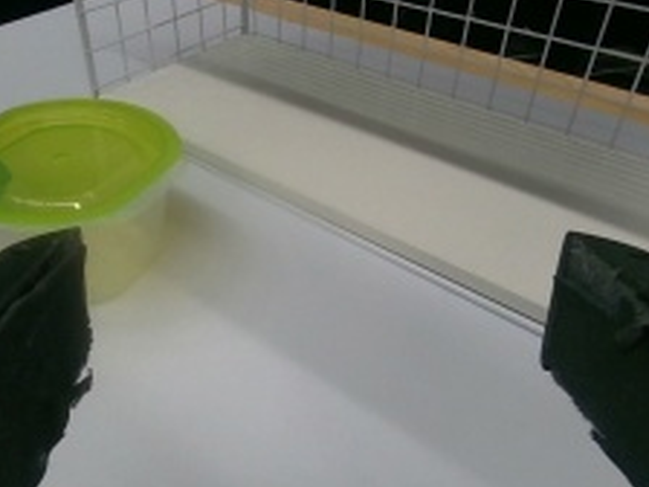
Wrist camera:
i need the depth for the spot at pixel [589, 128]
Answer in m. Format: JSON -> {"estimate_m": 0.420}
The spot at pixel [143, 195] is how far from the camera (m)? Format: JSON -> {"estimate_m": 0.272}
Give the depth of the spot at pixel [450, 329] relative to the camera. Answer in m. Format: JSON -> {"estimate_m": 0.287}
What's the camera's distance to the spot at pixel [227, 236] (m)? Format: JSON -> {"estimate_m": 0.328}
depth of the spot at pixel [349, 242]
Answer in m. Format: JSON -> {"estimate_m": 0.330}
